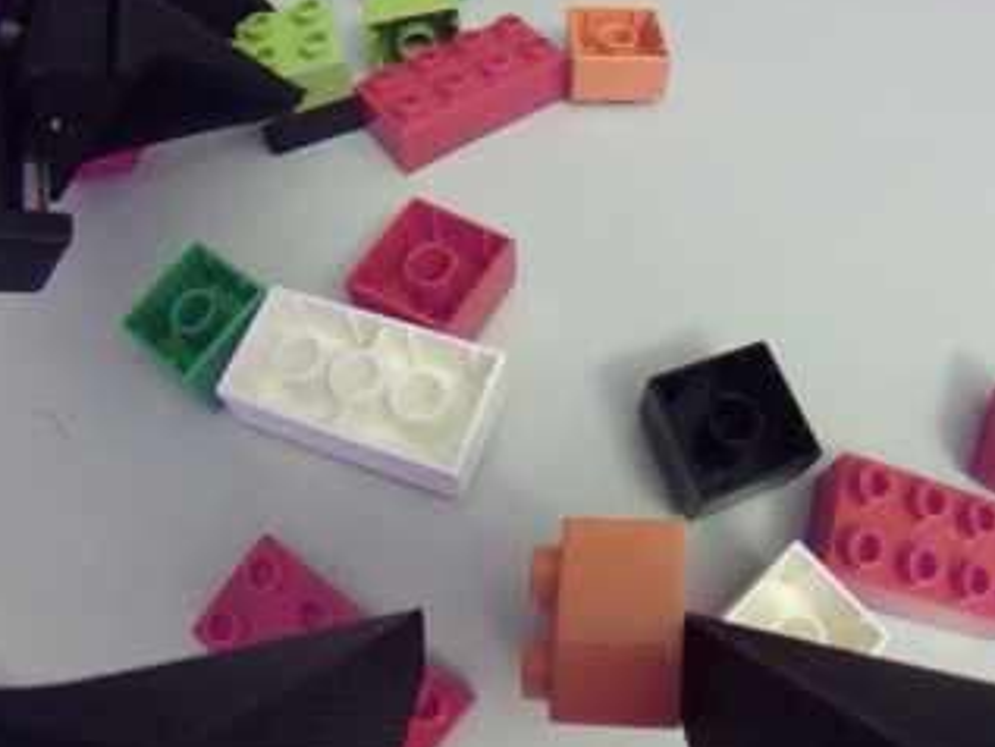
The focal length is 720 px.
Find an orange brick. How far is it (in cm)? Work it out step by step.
Pixel: (607, 582)
Edges: (599, 724), (610, 521)
Span in the image = √((610 − 599)² + (724 − 521)²) = 203 px
Real span ≈ 3.8 cm
Distance = focal length × real span ÷ span in the image = 720 × 3.8 ÷ 203 = 13.5 cm
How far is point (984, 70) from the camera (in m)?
0.251
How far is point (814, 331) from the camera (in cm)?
19.4
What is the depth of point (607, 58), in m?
0.203
